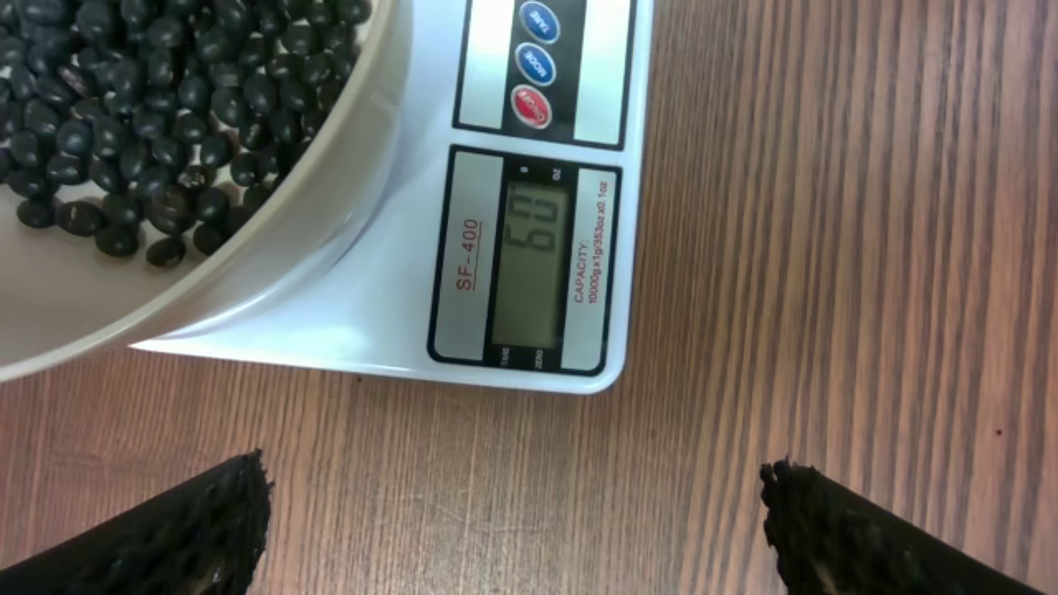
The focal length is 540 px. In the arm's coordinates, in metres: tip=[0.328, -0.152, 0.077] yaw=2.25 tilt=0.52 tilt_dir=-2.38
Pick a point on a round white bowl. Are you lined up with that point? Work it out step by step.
Round white bowl: at (86, 299)
Spot straight below the gripper: (539, 415)
Error right in the image ≈ -0.115 m
Error up in the image ≈ 0.035 m
Image right, in the arm's axes = (cos(yaw), sin(yaw)) = (cos(2.25), sin(2.25)) = (-0.628, 0.778)
Image up, in the arm's axes = (-sin(yaw), cos(yaw)) = (-0.778, -0.628)
Move = error right × image right + error up × image up = -0.115 × (-0.628, 0.778) + 0.035 × (-0.778, -0.628) = (0.045, -0.111) m
Goal = tip + move = (0.328, -0.152) + (0.045, -0.111) = (0.373, -0.263) m
Length of the move = √(0.045² + (-0.111)²) = 0.120 m
Lined up (within 0.02 m)? 0.120 ≥ 0.02, so no
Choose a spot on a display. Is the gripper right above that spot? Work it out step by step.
Display: at (531, 278)
Spot straight below the gripper: (539, 415)
Error right in the image ≈ -0.002 m
Error up in the image ≈ 0.045 m
Image right, in the arm's axes = (cos(yaw), sin(yaw)) = (cos(2.25), sin(2.25)) = (-0.628, 0.778)
Image up, in the arm's axes = (-sin(yaw), cos(yaw)) = (-0.778, -0.628)
Move = error right × image right + error up × image up = -0.002 × (-0.628, 0.778) + 0.045 × (-0.778, -0.628) = (-0.034, -0.030) m
Goal = tip + move = (0.328, -0.152) + (-0.034, -0.030) = (0.294, -0.182) m
Length of the move = √((-0.034)² + (-0.030)²) = 0.045 m
Lined up (within 0.02 m)? 0.045 ≥ 0.02, so no
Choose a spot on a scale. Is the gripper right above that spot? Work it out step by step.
Scale: at (475, 291)
Spot straight below the gripper: (539, 415)
Error right in the image ≈ -0.019 m
Error up in the image ≈ 0.041 m
Image right, in the arm's axes = (cos(yaw), sin(yaw)) = (cos(2.25), sin(2.25)) = (-0.628, 0.778)
Image up, in the arm's axes = (-sin(yaw), cos(yaw)) = (-0.778, -0.628)
Move = error right × image right + error up × image up = -0.019 × (-0.628, 0.778) + 0.041 × (-0.778, -0.628) = (-0.020, -0.041) m
Goal = tip + move = (0.328, -0.152) + (-0.020, -0.041) = (0.308, -0.193) m
Length of the move = √((-0.020)² + (-0.041)²) = 0.046 m
Lined up (within 0.02 m)? 0.046 ≥ 0.02, so no
